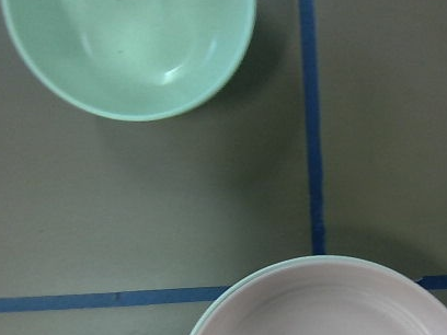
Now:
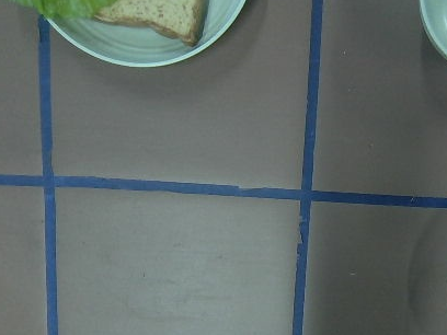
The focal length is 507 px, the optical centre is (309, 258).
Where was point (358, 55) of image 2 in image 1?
[4, 110]
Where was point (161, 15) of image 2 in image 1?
out of view
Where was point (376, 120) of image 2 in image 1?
[45, 196]
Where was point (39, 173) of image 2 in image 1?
out of view
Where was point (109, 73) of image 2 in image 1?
out of view
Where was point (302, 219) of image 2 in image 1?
out of view
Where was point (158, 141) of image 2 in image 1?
out of view
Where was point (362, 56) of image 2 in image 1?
[9, 111]
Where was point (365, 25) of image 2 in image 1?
[6, 70]
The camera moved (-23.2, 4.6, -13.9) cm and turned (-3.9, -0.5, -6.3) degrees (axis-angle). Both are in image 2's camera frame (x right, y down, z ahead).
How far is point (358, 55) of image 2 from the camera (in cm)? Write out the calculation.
In image 1: (4, 110)
Lens distortion: small
With the camera's turn undone = (4, 110) rotated by (3.9, 0.5, 6.3) degrees = (23, 39)
Disparity in x = 23 - 358 = -335 px
Pixels from centre = 23 - 309 = -286 px
Depth = (focal length * move right - pixels from centre * move ahead) / disparity = (507 * (-23.2) - (-286) * (-13.9)) / (-335) = (-11762.4 - 3975.4) / (-335) = -15737.8 / (-335) = 47.0 cm
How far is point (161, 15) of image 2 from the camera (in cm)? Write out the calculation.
In image 1: out of view, so can't triangulate
Depth ≈ 43.2 cm
